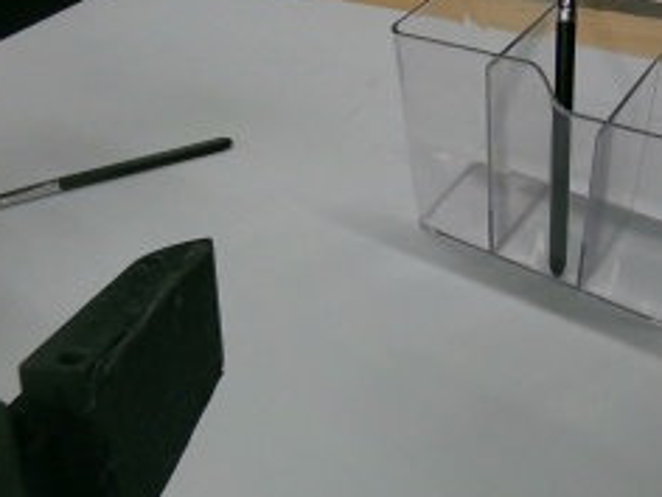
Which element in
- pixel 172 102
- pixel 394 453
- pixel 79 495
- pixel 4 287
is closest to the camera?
pixel 79 495

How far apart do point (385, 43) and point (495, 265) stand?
0.229 m

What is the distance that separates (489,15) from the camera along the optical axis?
9.92 inches

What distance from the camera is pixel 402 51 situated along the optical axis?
8.86 inches

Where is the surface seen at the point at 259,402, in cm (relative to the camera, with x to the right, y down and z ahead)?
(-2.6, 5.9, 24.0)

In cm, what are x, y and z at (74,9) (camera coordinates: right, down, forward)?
(-23.5, -22.1, 58.4)

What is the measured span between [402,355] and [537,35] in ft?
0.440

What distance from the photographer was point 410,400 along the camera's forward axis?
0.227 metres

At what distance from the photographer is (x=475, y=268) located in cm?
26.7

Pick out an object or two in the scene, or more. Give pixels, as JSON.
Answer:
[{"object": "upright pen", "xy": [562, 94]}]

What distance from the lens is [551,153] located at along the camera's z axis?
20.7 centimetres

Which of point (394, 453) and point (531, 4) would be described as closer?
point (394, 453)

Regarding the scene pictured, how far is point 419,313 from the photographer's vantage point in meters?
0.255

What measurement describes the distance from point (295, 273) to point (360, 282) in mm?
32

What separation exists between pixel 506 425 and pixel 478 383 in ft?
0.065

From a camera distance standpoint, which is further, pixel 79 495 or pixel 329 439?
pixel 329 439

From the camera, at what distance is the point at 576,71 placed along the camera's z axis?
0.244 meters

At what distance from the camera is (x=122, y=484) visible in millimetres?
71
